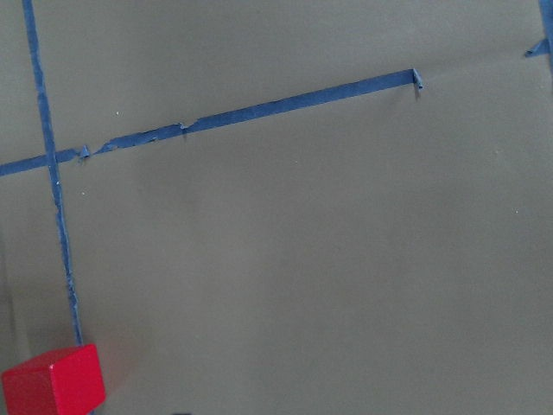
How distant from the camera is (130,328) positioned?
336 mm

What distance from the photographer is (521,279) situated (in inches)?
10.73

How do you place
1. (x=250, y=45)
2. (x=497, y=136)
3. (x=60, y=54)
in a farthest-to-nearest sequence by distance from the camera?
(x=60, y=54), (x=250, y=45), (x=497, y=136)

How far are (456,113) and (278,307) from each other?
0.192 meters

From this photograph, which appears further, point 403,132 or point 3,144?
point 3,144

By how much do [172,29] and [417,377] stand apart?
12.92 inches

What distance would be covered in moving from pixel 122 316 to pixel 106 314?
1.5cm

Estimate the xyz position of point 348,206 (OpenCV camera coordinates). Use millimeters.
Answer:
(53, 0, 297)

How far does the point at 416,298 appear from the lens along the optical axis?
287 millimetres

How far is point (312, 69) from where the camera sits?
30.1cm

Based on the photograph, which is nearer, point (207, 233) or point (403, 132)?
point (403, 132)

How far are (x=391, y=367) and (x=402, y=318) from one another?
3.7cm

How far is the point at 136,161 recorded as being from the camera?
334mm

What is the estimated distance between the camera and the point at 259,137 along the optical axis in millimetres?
311

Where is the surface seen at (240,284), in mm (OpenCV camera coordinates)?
(-29, 62, 316)

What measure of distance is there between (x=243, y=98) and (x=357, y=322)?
0.192 meters

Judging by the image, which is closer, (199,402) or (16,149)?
(199,402)

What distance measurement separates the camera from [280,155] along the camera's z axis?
1.009ft

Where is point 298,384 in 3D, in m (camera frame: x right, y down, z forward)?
(0.016, 0.137, 0.307)

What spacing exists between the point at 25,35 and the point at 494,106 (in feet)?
1.290

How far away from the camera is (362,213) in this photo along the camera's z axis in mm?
295

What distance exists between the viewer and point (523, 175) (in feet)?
0.890

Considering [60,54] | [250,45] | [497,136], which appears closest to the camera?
[497,136]
